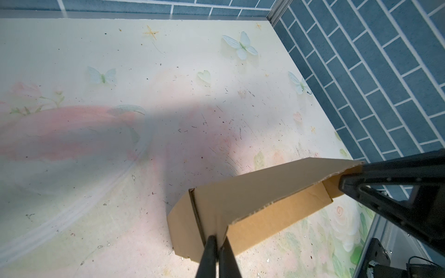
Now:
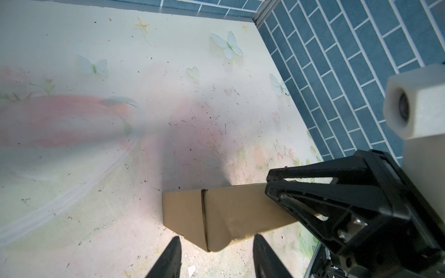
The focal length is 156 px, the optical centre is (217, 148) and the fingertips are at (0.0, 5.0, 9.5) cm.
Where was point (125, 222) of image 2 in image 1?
[130, 239]
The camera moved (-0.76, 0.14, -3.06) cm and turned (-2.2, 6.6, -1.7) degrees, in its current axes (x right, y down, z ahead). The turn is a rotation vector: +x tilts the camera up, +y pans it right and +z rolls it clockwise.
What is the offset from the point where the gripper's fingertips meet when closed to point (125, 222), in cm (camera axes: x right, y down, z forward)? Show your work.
In image 1: (130, 239)
Lens distortion: small
Without the rotation = (130, 239) rotated by (2.2, -6.6, 1.7) degrees = (104, 235)
Parallax in x = 104 - 125 = -21 px
Pixels from centre = 104 - 217 = -113 px
Depth = (focal length * move right - pixels from centre * move ahead) / parallax = (156 * (-0.76) - (-113) * (-3.06)) / (-21) = (-118.56 - 345.78) / (-21) = -464.34 / (-21) = 22.1 cm
Right of the camera: about -13.1 cm
Down from the camera: about 9.7 cm
From the fingertips = (right, down, depth) - fingertips = (-13.1, 9.7, 22.1) - (0.0, 5.0, 9.5) = (-13.1, 4.7, 12.6) cm
Is that point where the fingertips would close? no
